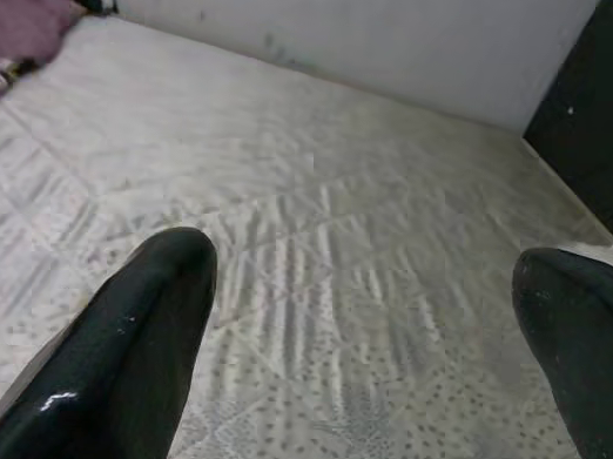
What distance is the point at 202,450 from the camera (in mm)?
428

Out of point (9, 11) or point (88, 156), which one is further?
point (9, 11)

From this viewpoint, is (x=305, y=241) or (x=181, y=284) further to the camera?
(x=305, y=241)

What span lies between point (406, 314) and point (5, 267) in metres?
0.485

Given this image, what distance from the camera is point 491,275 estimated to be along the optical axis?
0.799 metres

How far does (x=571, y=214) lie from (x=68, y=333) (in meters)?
1.252

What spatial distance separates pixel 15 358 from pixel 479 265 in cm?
67.3

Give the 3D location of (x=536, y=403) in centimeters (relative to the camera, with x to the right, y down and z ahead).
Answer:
(29.2, 22.2, 58.7)

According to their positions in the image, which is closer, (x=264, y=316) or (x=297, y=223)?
(x=264, y=316)

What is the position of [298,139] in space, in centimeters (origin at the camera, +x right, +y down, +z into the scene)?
(-1.5, -18.8, 100.0)

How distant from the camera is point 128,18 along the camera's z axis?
128.8 cm

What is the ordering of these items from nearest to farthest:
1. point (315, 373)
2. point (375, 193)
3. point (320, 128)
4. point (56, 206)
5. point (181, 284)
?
1. point (181, 284)
2. point (315, 373)
3. point (56, 206)
4. point (375, 193)
5. point (320, 128)

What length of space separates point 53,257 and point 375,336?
393mm

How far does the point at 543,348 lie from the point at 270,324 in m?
0.495

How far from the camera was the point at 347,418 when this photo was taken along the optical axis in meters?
0.493

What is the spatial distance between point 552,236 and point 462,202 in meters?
0.211

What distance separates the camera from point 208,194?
2.459 ft

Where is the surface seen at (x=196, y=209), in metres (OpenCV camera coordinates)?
(-0.160, -0.029, 0.711)

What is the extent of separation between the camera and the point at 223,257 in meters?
0.642

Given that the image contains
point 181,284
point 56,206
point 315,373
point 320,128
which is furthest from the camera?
point 320,128

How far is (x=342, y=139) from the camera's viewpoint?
106.7 centimetres

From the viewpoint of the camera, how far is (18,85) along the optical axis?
862mm

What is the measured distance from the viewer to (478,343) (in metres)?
0.645
